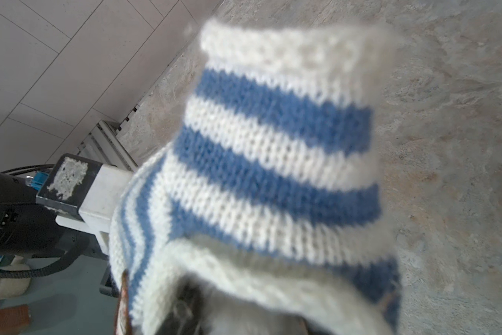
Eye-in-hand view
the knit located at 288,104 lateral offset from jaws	1.1 centimetres right.
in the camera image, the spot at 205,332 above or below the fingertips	Below.
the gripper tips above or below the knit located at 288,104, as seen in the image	Below.
